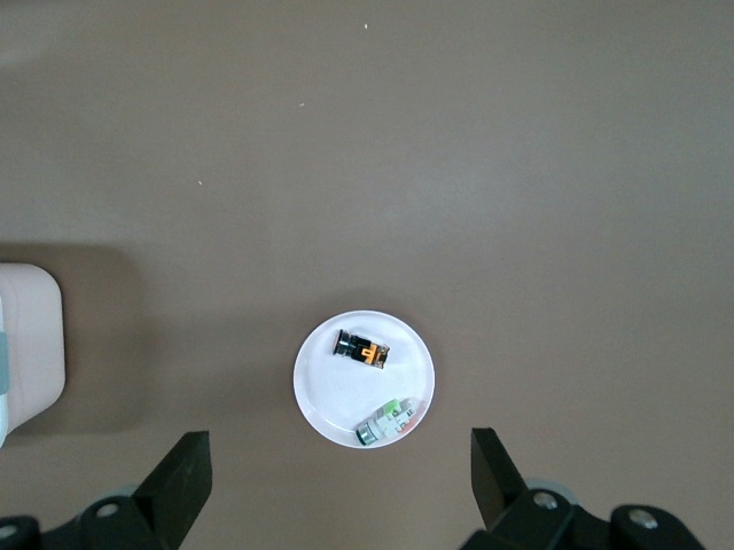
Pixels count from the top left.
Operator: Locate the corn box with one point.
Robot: not in frame
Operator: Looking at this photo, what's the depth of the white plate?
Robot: around 59.4 centimeters
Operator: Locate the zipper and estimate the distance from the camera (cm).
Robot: no zipper visible
